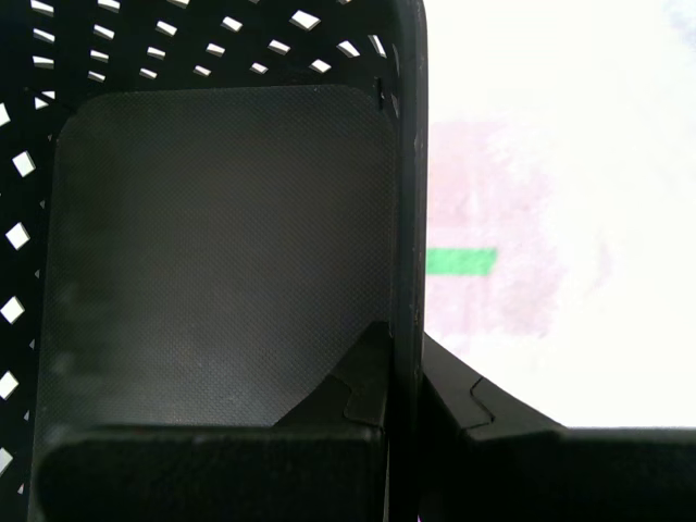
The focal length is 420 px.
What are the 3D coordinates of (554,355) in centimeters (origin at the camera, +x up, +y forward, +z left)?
(-6.2, 28.0, -13.3)

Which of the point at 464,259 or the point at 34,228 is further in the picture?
the point at 464,259

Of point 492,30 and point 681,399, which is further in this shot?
point 492,30

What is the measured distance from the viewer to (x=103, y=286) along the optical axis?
0.606 ft

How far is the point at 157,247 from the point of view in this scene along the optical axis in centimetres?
18.1

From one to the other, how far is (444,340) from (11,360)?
0.240 m

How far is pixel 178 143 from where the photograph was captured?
7.18 inches

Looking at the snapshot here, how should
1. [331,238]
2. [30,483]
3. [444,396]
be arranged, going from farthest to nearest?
[30,483] → [331,238] → [444,396]

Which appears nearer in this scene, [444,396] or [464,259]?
[444,396]

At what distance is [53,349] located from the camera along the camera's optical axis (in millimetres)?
188

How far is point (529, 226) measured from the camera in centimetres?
29.7

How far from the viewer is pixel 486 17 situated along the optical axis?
1.078 ft

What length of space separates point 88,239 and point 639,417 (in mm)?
328

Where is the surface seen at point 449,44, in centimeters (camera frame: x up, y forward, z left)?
(17.3, 33.1, -7.4)

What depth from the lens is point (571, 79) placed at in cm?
30.9

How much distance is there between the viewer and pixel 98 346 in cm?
18.4

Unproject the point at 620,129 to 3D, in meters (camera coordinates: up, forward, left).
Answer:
(0.094, 0.296, -0.188)

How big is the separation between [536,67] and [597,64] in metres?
0.042

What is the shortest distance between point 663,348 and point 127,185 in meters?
0.323

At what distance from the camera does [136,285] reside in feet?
0.597

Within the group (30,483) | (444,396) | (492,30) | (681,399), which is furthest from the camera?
(492,30)

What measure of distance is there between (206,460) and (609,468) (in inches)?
1.33
